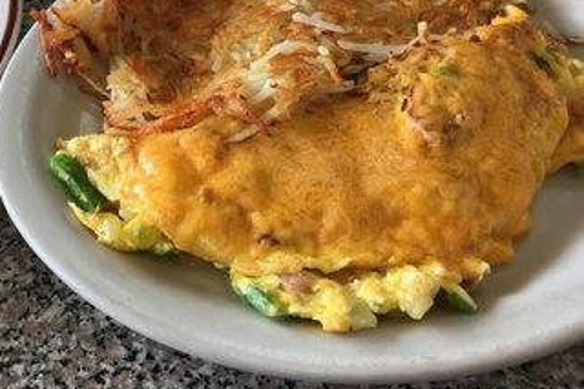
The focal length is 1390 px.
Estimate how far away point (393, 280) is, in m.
0.515
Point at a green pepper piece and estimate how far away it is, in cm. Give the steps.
Position in the image: (75, 181)
Endpoints: (53, 154), (97, 210)
Apparent size = sqrt((97 - 53)^2 + (210 - 154)^2) = 71 px
Real size ≈ 2.9 cm
Distance from the camera = focal length * real size / apparent size = 1390 * 2.9 / 71 = 56.8 cm
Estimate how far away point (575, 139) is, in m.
0.569
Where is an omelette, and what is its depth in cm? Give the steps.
Position in the image: (356, 157)
Endpoints: (101, 241), (583, 81)
Apparent size = sqrt((583 - 101)^2 + (241 - 81)^2) = 508 px
Real size ≈ 20.0 cm
Distance from the camera = focal length * real size / apparent size = 1390 * 20.0 / 508 = 54.7 cm
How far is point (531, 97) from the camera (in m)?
0.571
